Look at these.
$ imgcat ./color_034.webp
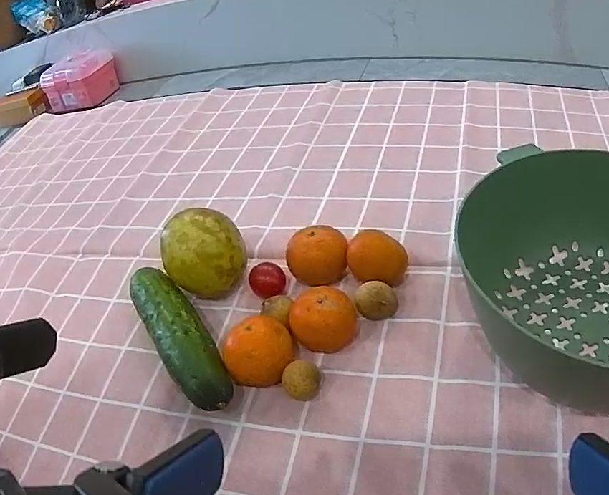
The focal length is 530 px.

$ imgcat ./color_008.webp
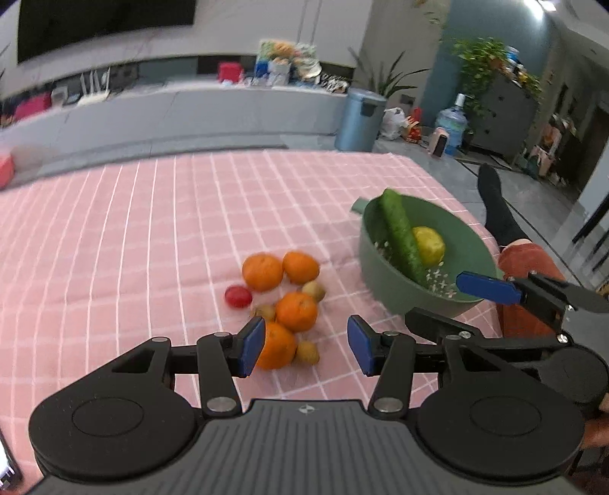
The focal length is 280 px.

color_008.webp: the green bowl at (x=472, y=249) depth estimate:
14.3 in
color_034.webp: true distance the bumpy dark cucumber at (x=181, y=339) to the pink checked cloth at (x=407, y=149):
11.9 in
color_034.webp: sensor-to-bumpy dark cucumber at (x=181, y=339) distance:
13.3 in
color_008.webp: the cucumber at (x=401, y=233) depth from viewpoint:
13.5 in
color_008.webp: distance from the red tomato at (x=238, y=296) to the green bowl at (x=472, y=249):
12.8 in
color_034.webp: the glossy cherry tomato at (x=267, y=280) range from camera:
15.3 in
